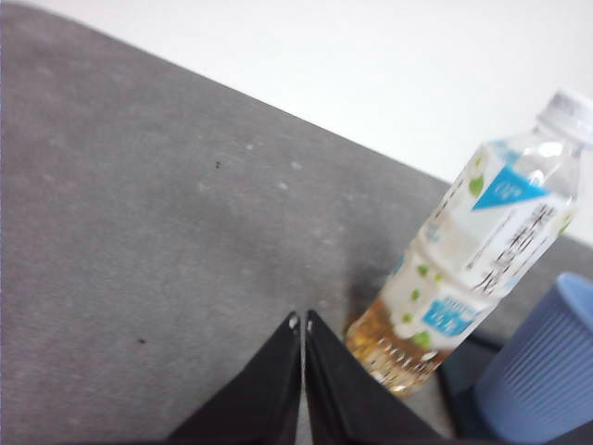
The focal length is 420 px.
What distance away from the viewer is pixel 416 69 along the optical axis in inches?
25.18

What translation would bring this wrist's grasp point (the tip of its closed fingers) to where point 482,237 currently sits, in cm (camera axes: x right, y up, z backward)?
(9.5, 2.2, -10.4)

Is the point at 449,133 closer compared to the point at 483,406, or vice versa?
the point at 483,406

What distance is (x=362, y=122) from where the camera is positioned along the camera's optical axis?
68.5 cm

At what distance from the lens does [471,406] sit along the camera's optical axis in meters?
0.310

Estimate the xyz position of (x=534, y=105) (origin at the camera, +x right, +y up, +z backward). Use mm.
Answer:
(367, 188, -673)

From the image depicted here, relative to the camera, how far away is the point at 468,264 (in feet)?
0.770

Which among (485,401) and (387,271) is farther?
(387,271)

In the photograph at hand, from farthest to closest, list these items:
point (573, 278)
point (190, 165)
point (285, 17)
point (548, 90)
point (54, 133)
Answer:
point (548, 90), point (285, 17), point (190, 165), point (54, 133), point (573, 278)

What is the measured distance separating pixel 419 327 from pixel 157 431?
157mm

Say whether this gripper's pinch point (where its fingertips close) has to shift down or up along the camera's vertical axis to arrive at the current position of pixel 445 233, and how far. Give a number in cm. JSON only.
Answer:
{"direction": "up", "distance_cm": 2.4}

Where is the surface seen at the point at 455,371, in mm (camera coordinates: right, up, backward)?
(121, -118, -335)

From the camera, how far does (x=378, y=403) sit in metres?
0.075

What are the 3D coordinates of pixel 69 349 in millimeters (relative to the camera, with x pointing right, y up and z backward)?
(-121, -66, -219)

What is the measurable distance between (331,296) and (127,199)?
18.2cm

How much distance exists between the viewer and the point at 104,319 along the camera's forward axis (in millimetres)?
243

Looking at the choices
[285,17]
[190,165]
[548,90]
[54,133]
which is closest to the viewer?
[54,133]

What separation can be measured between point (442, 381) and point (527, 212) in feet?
0.547

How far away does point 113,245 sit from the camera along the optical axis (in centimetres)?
29.0

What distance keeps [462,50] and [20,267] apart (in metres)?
0.619

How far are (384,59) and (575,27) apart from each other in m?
0.277

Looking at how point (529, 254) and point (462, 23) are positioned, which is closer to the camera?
point (529, 254)

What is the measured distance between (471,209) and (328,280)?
16.2cm

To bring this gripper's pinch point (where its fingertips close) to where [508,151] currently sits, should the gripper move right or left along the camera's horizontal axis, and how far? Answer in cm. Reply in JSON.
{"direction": "right", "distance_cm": 10.6}

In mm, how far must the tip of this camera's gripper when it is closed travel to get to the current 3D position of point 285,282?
216

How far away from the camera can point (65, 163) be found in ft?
1.108

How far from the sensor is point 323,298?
1.125 feet
